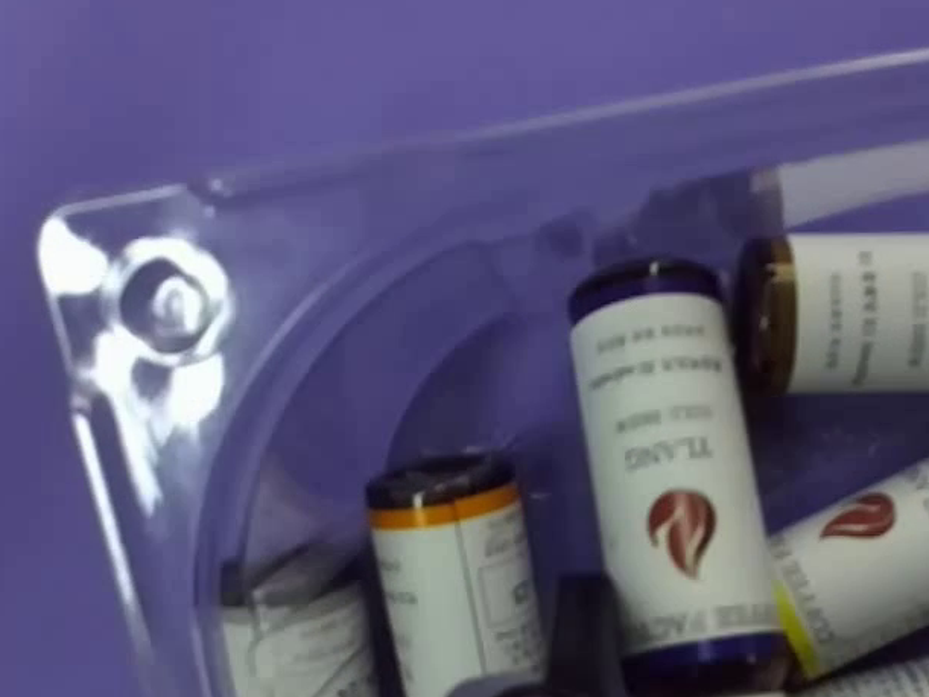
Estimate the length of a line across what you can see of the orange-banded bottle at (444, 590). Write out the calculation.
Physical size ≈ 2.3 cm
Opposite edges: (383, 602), (532, 573)
Size in the image = √((532 - 383)² + (602 - 573)²) = 152 px
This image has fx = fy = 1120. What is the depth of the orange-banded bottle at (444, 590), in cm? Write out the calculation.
Distance from the camera = focal length × physical size / size in the image = 1120 × 2.3 / 152 = 16.9 cm
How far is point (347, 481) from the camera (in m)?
0.184
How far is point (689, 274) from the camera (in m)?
0.160
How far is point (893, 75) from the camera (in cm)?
17.6
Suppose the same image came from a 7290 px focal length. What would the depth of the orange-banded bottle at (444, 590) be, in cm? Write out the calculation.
Distance from the camera = focal length × physical size / size in the image = 7290 × 2.3 / 152 = 110.3 cm
